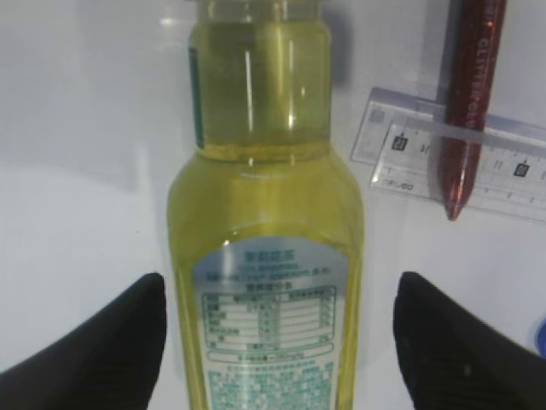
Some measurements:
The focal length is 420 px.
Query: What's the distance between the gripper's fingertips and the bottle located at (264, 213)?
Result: 0.028 metres.
